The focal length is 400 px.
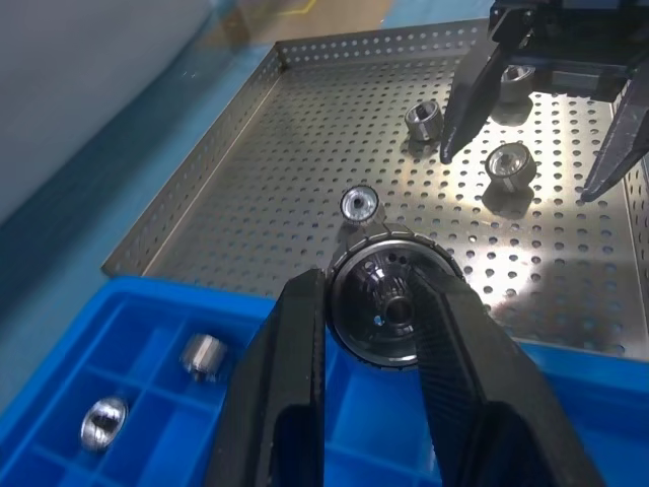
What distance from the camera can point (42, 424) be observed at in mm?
245

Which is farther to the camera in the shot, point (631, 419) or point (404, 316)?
point (631, 419)

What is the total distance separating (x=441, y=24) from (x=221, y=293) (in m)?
0.41

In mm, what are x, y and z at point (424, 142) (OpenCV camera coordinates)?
(97, -103, 390)

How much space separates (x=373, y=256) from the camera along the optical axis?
9.8 cm

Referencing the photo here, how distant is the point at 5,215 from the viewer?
483 mm

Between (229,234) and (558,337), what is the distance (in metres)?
0.28

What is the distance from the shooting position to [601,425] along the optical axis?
185 millimetres

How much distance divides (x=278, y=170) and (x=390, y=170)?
0.404ft

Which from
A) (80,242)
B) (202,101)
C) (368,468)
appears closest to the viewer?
(368,468)

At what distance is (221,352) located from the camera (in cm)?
26.5

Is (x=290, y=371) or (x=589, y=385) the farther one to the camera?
(x=589, y=385)

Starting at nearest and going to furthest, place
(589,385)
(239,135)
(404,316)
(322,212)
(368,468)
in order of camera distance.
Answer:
(404,316), (589,385), (368,468), (322,212), (239,135)

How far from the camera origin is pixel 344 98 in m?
0.48

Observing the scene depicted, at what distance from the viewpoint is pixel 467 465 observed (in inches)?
2.60

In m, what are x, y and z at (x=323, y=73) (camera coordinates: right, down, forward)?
(-0.003, -0.235, 0.535)

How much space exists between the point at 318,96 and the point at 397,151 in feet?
0.54

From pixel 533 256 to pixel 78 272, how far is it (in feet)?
1.37

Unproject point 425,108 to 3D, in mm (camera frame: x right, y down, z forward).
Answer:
(96, -134, 382)

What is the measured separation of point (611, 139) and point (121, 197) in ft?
1.56

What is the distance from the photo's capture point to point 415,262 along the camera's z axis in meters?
0.10

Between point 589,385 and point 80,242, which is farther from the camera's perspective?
point 80,242

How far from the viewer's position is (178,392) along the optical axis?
10.43 inches
